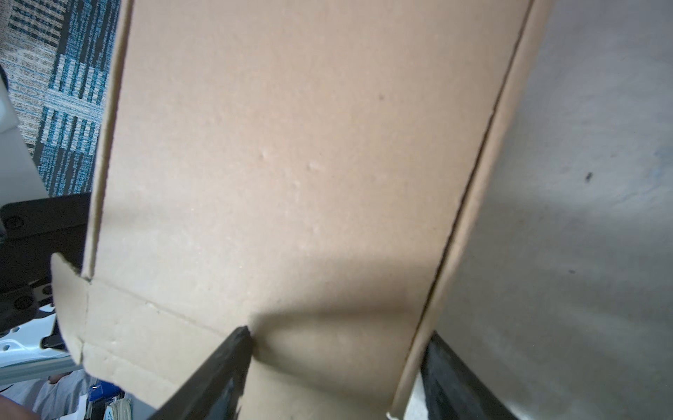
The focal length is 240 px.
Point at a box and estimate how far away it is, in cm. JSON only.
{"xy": [305, 127], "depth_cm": 8.3}
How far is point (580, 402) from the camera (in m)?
0.10
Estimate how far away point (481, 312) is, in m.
0.12
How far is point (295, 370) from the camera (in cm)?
9.4
